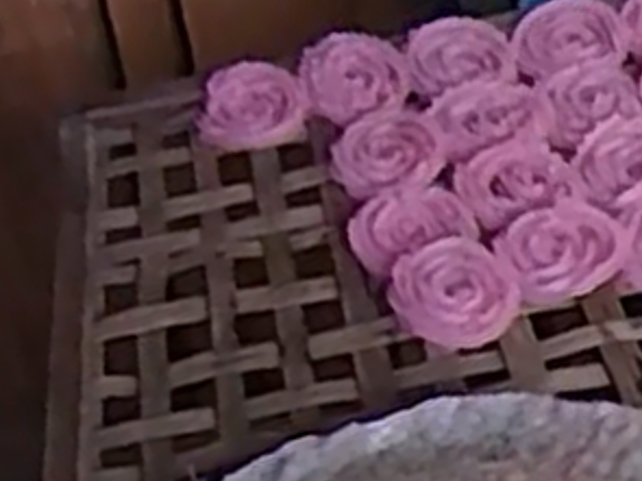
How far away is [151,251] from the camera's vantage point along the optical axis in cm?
101.8

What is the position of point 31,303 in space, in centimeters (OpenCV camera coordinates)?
(-32.5, 7.1, 177.5)

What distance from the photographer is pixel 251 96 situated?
111.0 cm

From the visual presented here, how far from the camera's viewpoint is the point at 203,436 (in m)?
0.881

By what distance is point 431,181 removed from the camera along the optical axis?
3.305 ft

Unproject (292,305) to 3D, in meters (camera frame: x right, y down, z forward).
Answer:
(-0.017, 0.040, 0.960)

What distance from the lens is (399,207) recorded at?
993 millimetres

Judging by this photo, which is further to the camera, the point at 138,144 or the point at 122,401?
the point at 138,144

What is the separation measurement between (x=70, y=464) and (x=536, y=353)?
26.7 cm

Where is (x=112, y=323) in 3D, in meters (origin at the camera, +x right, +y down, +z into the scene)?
(-0.128, 0.051, 0.969)

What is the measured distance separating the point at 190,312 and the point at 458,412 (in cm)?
21.6

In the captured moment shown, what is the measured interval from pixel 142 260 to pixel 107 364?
3.72 inches

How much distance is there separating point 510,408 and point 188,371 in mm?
206

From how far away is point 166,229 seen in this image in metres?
1.033

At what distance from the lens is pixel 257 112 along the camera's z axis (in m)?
1.109

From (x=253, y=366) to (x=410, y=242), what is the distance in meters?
0.129

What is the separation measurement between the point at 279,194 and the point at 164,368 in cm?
17.2

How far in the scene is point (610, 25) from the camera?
109.7 centimetres

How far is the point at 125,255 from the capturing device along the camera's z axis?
39.93 inches

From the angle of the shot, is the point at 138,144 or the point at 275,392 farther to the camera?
the point at 138,144
